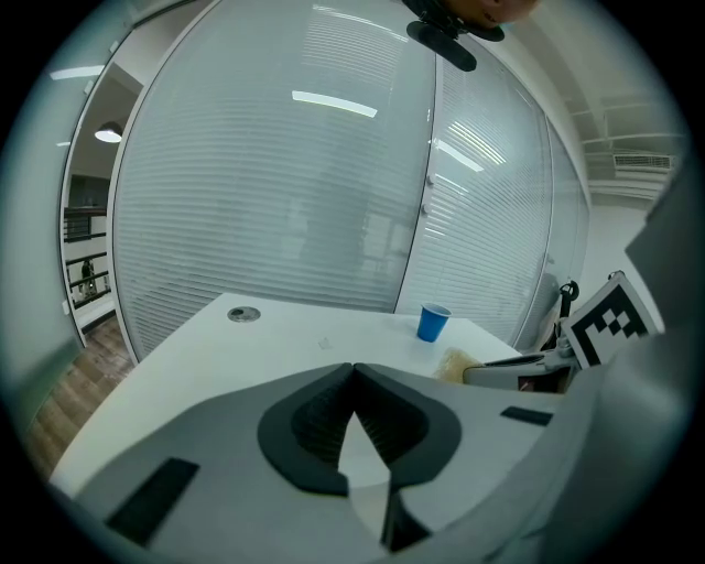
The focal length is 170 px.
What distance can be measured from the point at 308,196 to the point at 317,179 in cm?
5.2

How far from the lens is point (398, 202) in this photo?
0.444 metres

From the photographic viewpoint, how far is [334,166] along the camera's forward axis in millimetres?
385

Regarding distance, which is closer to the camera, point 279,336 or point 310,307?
point 279,336

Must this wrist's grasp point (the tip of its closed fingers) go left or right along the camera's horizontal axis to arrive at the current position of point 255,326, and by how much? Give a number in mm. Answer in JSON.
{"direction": "left", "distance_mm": 183}

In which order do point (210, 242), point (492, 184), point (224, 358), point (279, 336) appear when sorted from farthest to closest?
point (492, 184) > point (210, 242) > point (279, 336) > point (224, 358)

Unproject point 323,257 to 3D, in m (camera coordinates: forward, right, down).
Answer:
(0.442, -0.075, -0.061)

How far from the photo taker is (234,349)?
0.670 ft

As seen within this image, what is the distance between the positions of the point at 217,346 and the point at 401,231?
0.503 meters

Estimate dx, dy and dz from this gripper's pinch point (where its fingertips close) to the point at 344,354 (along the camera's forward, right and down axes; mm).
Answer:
(153, -20, 71)

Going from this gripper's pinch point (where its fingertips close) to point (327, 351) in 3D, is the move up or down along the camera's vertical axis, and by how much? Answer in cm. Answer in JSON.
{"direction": "down", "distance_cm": 6.5}

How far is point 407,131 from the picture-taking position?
1.274 feet

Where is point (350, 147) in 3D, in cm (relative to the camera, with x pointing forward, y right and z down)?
(37.7, -0.1, -35.8)

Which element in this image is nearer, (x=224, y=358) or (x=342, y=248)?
(x=224, y=358)

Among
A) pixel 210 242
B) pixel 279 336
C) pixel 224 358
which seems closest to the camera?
pixel 224 358

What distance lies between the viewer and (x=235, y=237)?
378mm

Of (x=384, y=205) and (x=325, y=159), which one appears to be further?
(x=384, y=205)

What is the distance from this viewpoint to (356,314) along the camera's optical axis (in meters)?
0.418

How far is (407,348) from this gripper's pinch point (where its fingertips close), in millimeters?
243

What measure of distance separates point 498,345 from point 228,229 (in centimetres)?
81.8

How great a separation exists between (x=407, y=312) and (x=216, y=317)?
1.735ft

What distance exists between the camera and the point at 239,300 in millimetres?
347

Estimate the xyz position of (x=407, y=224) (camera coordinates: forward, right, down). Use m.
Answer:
(0.467, 0.166, -0.167)

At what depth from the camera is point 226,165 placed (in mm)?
322

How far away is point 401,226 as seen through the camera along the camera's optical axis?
0.466 metres

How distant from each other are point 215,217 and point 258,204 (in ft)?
0.414

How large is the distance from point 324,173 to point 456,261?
51.9 centimetres
